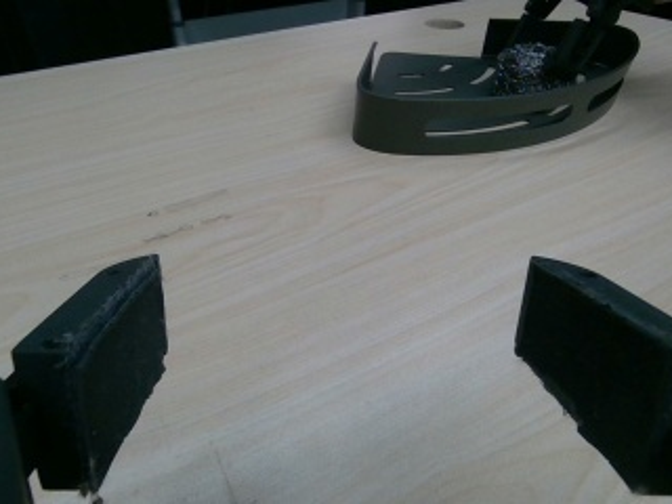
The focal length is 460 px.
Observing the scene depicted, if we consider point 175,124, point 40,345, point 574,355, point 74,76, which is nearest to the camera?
point 40,345

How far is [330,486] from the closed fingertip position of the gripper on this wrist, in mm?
85

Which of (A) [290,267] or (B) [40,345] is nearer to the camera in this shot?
(B) [40,345]

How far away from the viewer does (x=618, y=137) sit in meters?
0.355

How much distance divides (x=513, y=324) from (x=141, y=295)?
177 millimetres

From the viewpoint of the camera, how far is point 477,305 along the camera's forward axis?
0.731 ft

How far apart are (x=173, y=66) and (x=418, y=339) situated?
1.298 feet

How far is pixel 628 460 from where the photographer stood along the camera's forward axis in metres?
0.077

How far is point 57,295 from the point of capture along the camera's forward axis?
218 mm

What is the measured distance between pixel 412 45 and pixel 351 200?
30.5cm

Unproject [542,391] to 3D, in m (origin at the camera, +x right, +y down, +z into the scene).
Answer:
(0.083, 0.056, 0.189)

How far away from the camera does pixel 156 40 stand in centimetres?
127.2

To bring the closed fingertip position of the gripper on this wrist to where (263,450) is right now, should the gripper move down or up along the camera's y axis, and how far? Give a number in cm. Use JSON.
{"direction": "down", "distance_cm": 6.5}

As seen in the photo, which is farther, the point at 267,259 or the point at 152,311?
the point at 267,259

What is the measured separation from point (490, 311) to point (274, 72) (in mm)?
328

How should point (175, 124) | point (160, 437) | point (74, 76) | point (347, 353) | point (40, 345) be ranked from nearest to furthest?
point (40, 345) < point (160, 437) < point (347, 353) < point (175, 124) < point (74, 76)

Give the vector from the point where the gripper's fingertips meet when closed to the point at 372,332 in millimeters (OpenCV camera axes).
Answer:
(15, 29, 94)

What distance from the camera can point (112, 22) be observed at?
1158mm

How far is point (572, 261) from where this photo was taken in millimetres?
249

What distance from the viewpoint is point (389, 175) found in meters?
0.308

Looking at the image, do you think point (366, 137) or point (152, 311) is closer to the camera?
point (152, 311)

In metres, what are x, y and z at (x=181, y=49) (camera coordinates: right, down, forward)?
(-0.171, -0.224, 0.492)

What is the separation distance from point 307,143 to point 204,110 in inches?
4.21

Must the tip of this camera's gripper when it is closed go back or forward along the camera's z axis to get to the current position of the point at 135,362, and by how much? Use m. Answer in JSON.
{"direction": "back", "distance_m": 0.031}

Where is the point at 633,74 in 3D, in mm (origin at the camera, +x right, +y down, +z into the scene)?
(280, -168, 449)

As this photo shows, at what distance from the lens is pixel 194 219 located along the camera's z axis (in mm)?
266

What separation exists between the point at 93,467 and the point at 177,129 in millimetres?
325
